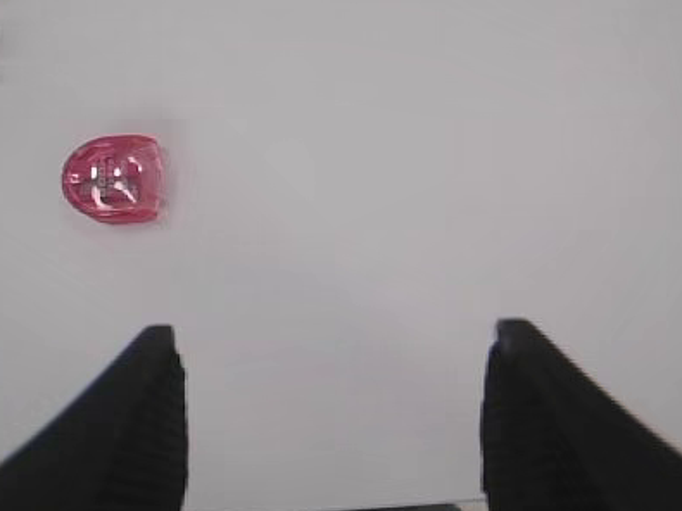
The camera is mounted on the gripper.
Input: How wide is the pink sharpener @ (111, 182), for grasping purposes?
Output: 1.6 in
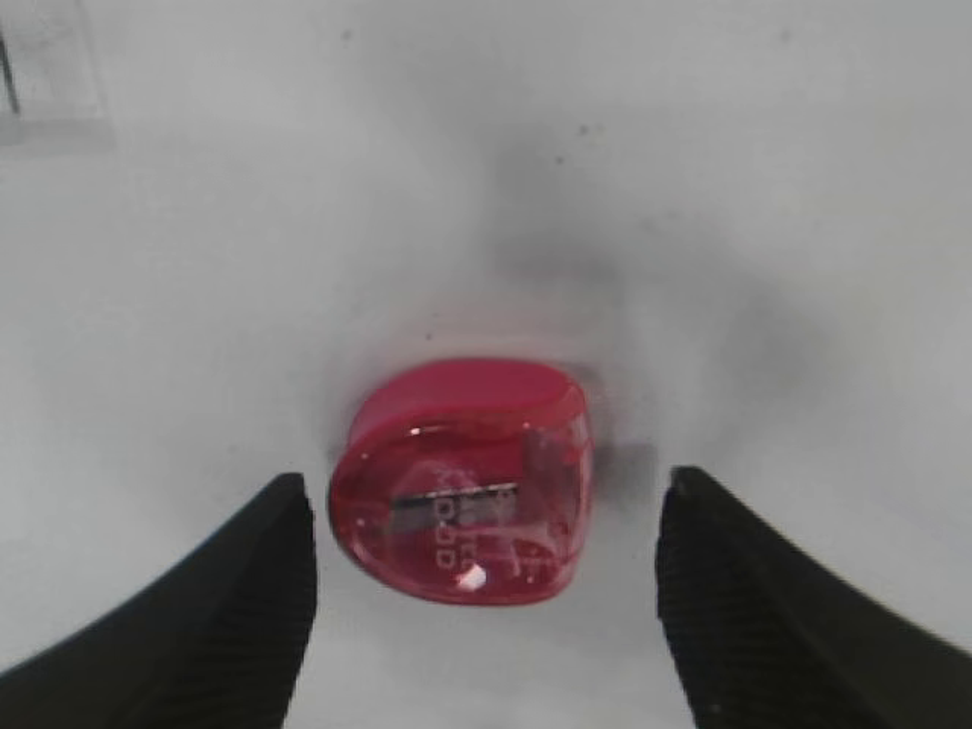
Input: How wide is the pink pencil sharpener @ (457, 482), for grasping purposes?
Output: 1.5 in
